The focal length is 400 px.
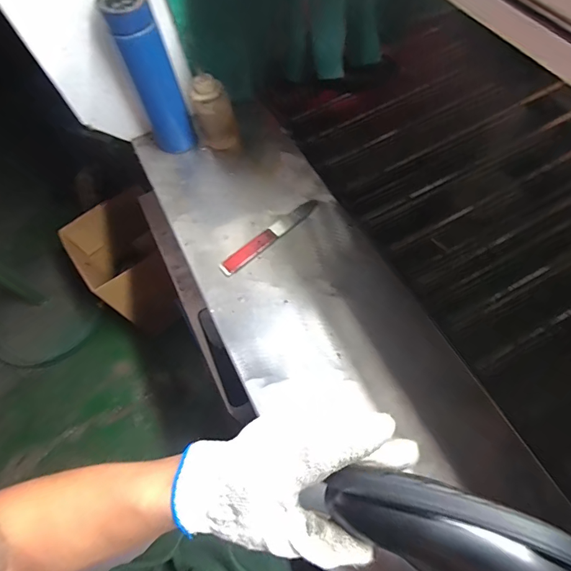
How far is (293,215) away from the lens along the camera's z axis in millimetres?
570

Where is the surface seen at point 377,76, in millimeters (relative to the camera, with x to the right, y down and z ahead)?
(161, -369, 686)

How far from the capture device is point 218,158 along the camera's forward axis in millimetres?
661

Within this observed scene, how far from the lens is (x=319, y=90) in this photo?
694mm

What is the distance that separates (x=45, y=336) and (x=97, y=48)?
50.66 inches

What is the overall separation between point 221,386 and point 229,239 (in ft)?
0.693

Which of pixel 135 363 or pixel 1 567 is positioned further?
pixel 135 363

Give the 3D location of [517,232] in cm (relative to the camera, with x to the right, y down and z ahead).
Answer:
(33.5, -7.7, 56.3)

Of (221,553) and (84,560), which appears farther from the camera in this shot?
(221,553)

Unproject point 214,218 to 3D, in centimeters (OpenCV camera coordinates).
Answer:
(-10.6, -10.0, 59.6)

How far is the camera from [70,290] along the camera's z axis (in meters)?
1.451

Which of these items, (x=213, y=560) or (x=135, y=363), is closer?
(x=213, y=560)

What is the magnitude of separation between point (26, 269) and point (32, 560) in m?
1.343

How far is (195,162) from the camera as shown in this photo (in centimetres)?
65.8

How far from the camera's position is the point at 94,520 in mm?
333

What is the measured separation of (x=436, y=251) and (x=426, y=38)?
0.423 meters

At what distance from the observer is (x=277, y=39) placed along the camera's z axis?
63.8 centimetres

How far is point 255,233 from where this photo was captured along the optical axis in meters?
0.565

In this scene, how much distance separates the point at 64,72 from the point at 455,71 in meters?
0.657

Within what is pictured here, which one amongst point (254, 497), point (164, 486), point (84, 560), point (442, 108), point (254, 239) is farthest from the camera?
point (442, 108)

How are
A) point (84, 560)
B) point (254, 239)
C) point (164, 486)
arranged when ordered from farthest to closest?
1. point (254, 239)
2. point (84, 560)
3. point (164, 486)

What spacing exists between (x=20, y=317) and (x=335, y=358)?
54.84 inches

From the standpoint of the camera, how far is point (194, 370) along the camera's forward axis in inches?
46.97
